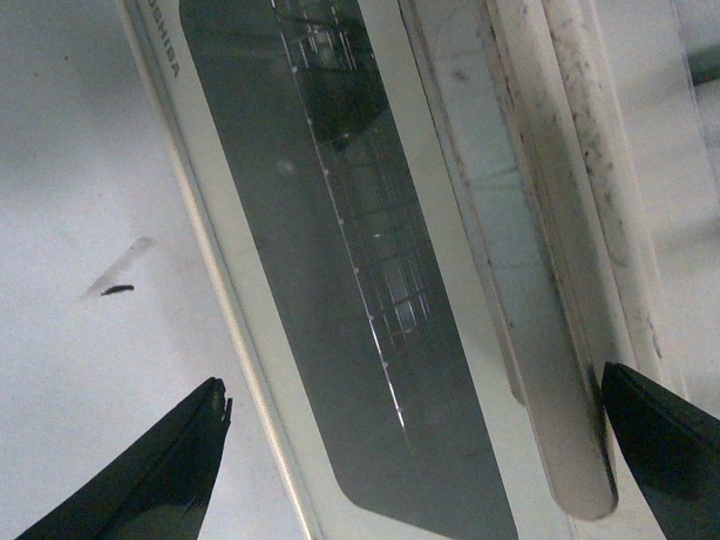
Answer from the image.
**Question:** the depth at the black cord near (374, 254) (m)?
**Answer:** No black cord in view, so I can't say.

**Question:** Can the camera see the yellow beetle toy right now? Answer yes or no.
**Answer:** no

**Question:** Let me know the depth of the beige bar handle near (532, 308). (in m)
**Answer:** 0.091 m

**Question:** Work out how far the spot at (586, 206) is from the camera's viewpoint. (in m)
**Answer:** 0.100 m

